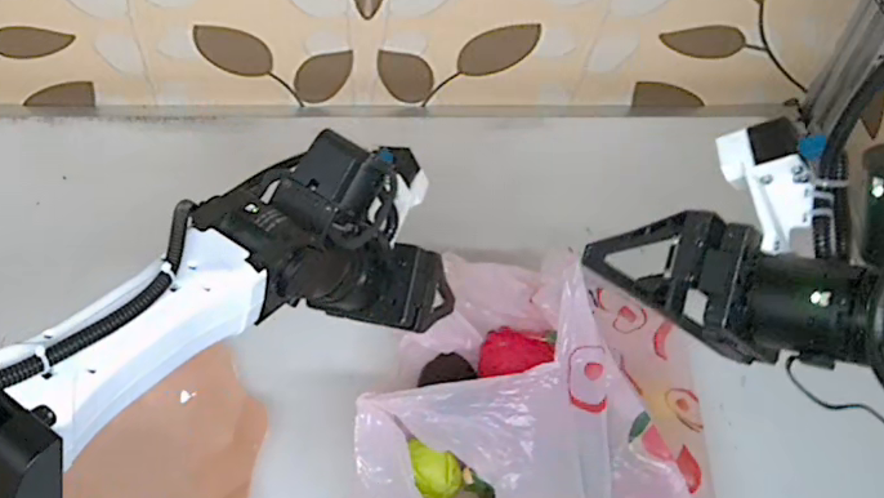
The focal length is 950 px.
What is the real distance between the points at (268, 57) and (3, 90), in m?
0.358
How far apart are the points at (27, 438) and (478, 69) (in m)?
0.880
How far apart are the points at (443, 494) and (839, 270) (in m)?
0.442
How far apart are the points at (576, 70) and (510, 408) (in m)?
0.599
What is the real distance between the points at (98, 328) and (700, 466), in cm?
58.5
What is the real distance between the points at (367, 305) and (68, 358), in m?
0.305
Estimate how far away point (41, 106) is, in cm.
125.3
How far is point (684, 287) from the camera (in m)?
0.554
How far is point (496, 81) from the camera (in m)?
1.228
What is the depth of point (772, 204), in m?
0.589
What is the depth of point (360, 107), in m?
1.264
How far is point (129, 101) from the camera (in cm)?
125.5
